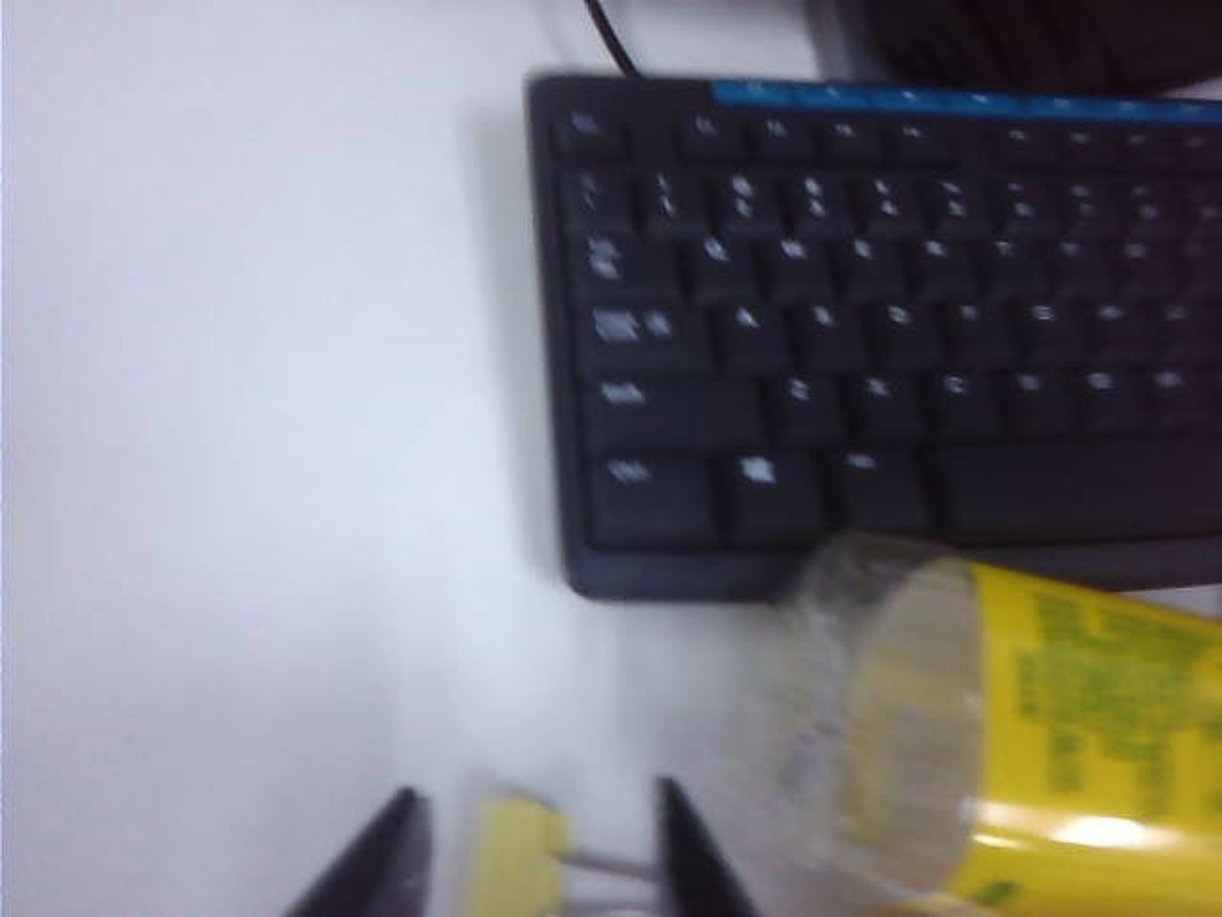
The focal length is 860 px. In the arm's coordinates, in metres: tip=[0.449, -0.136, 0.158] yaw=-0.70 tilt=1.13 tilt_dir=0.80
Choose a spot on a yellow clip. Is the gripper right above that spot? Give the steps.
Yellow clip: pixel (524, 835)
Going straight down, the gripper lands at: (500, 909)
Gap right in the image ≈ 0.003 m
Gap up in the image ≈ 0.012 m
Image right, in the arm's axes = (cos(yaw), sin(yaw)) = (cos(-0.70), sin(-0.70)) = (0.765, -0.644)
Image up, in the arm's axes = (-sin(yaw), cos(yaw)) = (0.644, 0.765)
Move = gap right × image right + gap up × image up = 0.003 × (0.765, -0.644) + 0.012 × (0.644, 0.765) = (0.010, 0.007) m
Target = tip + move = (0.449, -0.136) + (0.010, 0.007) = (0.459, -0.129) m
Distance to move = √(0.010² + 0.007²) = 0.012 m
Lined up (within 0.02 m)? 0.012 < 0.02, so yes
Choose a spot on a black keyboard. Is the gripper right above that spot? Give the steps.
Black keyboard: pixel (923, 314)
Going straight down, the gripper lands at: (500, 909)
Gap right in the image ≈ 0.084 m
Gap up in the image ≈ 0.124 m
Image right, in the arm's axes = (cos(yaw), sin(yaw)) = (cos(-0.70), sin(-0.70)) = (0.765, -0.644)
Image up, in the arm's axes = (-sin(yaw), cos(yaw)) = (0.644, 0.765)
Move = gap right × image right + gap up × image up = 0.084 × (0.765, -0.644) + 0.124 × (0.644, 0.765) = (0.144, 0.041) m
Target = tip + move = (0.449, -0.136) + (0.144, 0.041) = (0.593, -0.095) m
Distance to move = √(0.144² + 0.041²) = 0.150 m
Lined up (within 0.02 m)? 0.150 ≥ 0.02, so no
